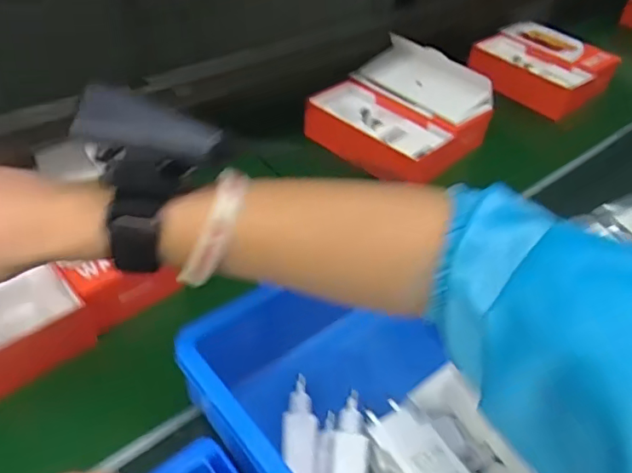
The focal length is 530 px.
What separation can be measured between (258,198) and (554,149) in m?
0.65

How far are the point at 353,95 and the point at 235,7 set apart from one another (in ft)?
1.77

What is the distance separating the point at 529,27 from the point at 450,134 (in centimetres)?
37.1

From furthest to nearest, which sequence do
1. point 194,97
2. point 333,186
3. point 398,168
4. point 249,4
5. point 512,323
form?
point 249,4 → point 194,97 → point 398,168 → point 333,186 → point 512,323

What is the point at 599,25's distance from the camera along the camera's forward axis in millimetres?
1229

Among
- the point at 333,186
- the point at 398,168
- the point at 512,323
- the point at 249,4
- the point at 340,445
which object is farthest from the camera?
the point at 249,4

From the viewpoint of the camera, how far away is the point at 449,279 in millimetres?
257

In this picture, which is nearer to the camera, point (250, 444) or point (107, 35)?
point (250, 444)

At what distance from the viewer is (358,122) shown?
71.0 centimetres

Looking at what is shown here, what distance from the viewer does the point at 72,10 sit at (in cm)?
112.1

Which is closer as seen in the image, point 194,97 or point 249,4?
point 194,97

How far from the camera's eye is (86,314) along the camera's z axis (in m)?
0.43

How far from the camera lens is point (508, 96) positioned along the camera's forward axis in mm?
837

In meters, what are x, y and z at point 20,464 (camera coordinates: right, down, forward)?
(-0.261, 0.202, 0.469)

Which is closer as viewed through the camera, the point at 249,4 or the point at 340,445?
the point at 340,445

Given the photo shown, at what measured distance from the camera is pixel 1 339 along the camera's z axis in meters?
0.42

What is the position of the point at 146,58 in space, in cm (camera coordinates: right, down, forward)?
(-38.0, -39.9, 118.7)

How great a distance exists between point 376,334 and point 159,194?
259 millimetres

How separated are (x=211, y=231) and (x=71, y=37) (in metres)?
1.08

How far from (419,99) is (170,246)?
20.23 inches

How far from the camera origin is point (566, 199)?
2.112 feet

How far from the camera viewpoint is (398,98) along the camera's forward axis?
0.70m

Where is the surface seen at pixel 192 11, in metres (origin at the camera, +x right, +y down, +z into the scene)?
(-0.264, -0.483, 1.140)
